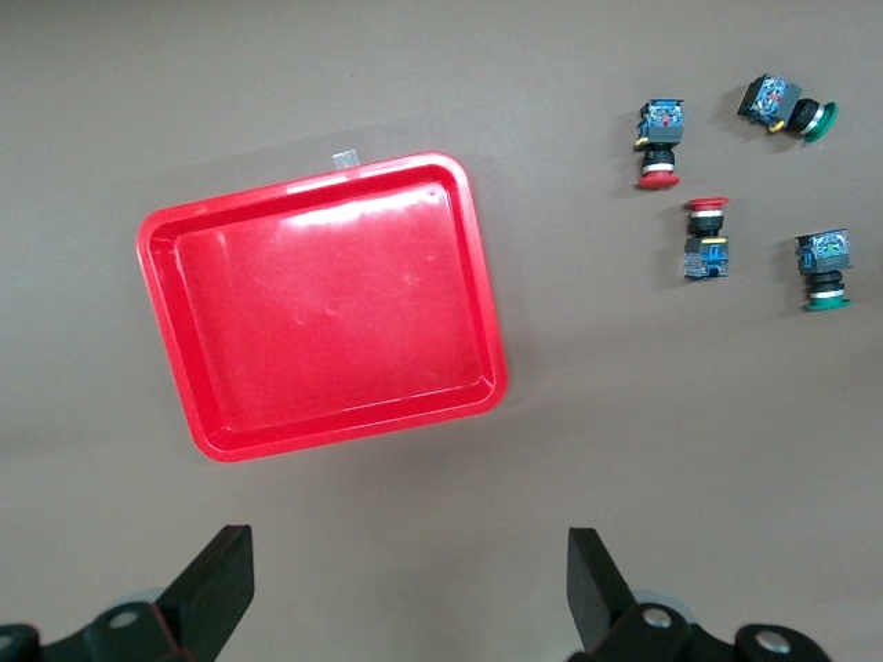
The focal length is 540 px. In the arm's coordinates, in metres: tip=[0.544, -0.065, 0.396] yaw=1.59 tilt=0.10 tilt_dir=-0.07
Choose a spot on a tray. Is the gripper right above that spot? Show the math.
Tray: at (323, 304)
Going straight down, the gripper lands at: (439, 324)
Error right in the picture ≈ -0.119 m
Error up in the picture ≈ 0.024 m
Picture right, in the arm's axes = (cos(yaw), sin(yaw)) = (cos(1.59), sin(1.59)) = (-0.019, 1.000)
Picture up, in the arm's axes = (-sin(yaw), cos(yaw)) = (-1.000, -0.019)
Move = error right * picture right + error up * picture up = -0.119 * (-0.019, 1.000) + 0.024 * (-1.000, -0.019) = (-0.022, -0.119) m
Goal = tip + move = (0.544, -0.065) + (-0.022, -0.119) = (0.522, -0.184) m
Distance to move = sqrt((-0.022)^2 + (-0.119)^2) = 0.121 m
Lined up (within 0.02 m)? 0.121 >= 0.02, so no
